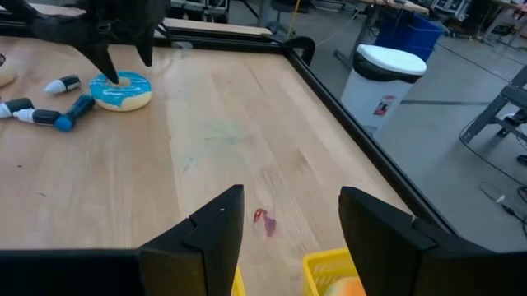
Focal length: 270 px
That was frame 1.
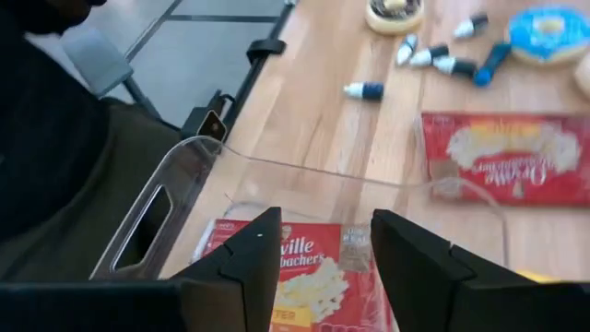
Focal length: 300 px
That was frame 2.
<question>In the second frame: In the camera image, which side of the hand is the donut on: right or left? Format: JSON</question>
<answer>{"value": "right"}</answer>
